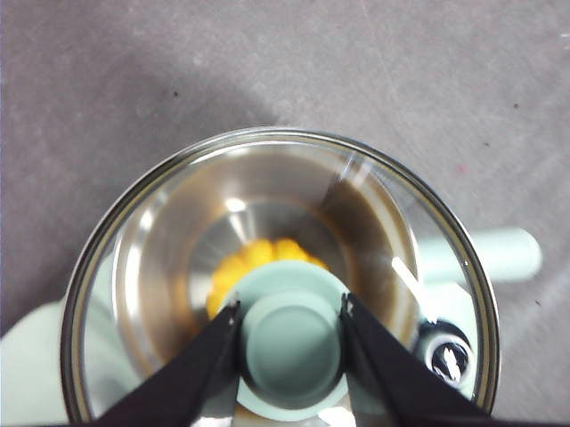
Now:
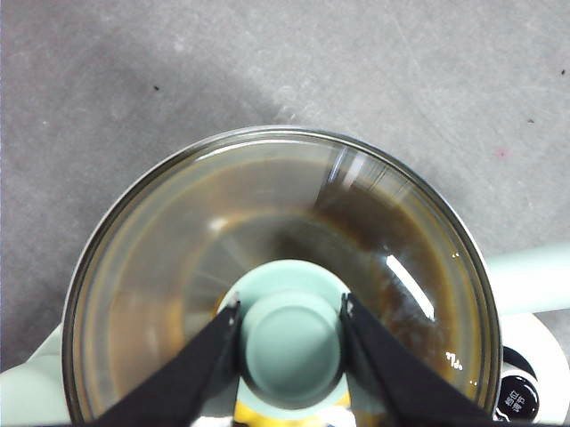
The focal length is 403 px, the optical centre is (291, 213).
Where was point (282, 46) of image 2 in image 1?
[284, 68]
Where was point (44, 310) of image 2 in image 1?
[65, 271]
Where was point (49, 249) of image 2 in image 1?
[74, 221]
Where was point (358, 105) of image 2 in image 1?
[344, 120]
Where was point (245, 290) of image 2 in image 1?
moved
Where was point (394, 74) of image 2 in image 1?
[375, 97]
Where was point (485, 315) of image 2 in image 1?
moved
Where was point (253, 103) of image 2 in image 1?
[256, 112]
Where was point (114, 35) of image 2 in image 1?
[143, 47]
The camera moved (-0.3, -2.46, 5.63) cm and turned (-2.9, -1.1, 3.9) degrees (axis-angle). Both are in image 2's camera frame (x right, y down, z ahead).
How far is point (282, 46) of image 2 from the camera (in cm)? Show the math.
In image 1: (284, 68)
Lens distortion: small
Without the rotation = (284, 68) rotated by (2.9, 1.1, -3.9) degrees = (281, 45)
Shift in x = 281 - 282 = -1 px, too small to triangulate
Depth by eye: about 32.7 cm
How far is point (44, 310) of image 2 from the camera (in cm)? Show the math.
In image 1: (65, 271)
Lens distortion: small
Without the rotation = (65, 271) rotated by (2.9, 1.1, -3.9) degrees = (80, 265)
Shift in y = 265 - 310 = -45 px
Pixels from centre = 265 - 213 = 52 px
Depth = (focal length * move down - pixels from centre * move ahead) / shift = (403 * (-2.46) - 52 * 5.63) / (-45) = (-991.38 - 292.76) / (-45) = -1284.14 / (-45) = 28.5 cm
